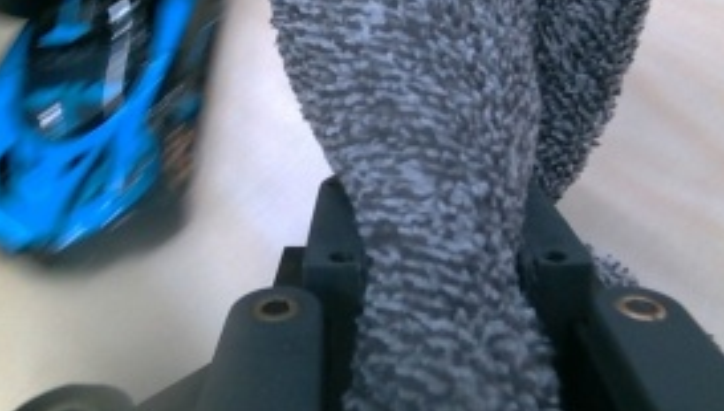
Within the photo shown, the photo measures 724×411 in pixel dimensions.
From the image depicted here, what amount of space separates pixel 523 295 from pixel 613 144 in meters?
0.109

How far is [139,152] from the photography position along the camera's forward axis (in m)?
0.164

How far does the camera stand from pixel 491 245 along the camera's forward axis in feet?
0.242

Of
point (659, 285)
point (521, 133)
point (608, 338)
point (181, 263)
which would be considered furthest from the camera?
point (181, 263)

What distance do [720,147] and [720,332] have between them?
5.5 centimetres

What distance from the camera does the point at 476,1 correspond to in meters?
0.082

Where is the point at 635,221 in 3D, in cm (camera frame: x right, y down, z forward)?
(7.3, 0.4, 15.3)

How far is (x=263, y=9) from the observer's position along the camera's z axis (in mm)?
216

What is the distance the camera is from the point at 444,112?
7.9cm

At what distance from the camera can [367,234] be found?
77 mm

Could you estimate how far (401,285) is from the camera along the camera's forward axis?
2.81 inches

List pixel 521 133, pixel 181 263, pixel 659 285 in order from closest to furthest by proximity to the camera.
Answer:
pixel 521 133
pixel 659 285
pixel 181 263

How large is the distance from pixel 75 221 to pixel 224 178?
0.043 metres

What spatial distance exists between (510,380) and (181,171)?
134mm

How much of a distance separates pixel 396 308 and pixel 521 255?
0.019 meters

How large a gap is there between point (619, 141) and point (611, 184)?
1.5 centimetres

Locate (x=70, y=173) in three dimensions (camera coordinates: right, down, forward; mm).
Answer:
(-83, -9, 166)

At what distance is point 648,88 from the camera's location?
17.3cm

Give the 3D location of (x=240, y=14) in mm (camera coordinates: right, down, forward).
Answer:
(-46, -73, 217)

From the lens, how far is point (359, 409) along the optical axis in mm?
64

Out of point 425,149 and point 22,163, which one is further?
point 22,163

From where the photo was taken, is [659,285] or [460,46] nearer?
[460,46]

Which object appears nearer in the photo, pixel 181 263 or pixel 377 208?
pixel 377 208
